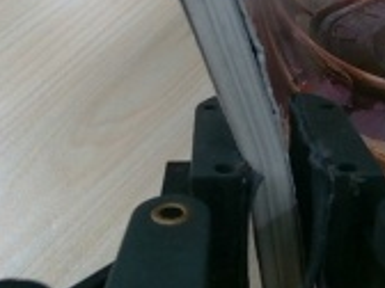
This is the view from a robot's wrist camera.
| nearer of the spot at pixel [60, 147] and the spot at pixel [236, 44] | spot at pixel [236, 44] |
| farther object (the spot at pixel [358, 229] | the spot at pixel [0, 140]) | spot at pixel [0, 140] |
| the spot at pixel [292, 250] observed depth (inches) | 3.4 |
